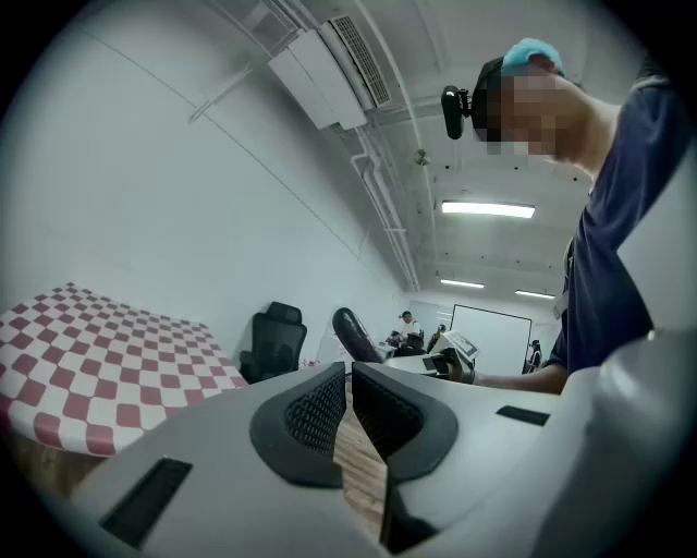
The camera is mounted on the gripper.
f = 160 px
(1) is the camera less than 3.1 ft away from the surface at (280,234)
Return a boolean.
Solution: False
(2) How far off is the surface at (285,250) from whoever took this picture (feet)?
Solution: Approximately 4.9 ft.
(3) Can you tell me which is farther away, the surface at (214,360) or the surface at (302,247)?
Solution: The surface at (302,247).
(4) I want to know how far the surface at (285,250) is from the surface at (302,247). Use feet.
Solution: Approximately 0.7 ft.
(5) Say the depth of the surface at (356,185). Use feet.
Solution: Approximately 7.6 ft.
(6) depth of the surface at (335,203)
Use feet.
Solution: Approximately 6.6 ft.
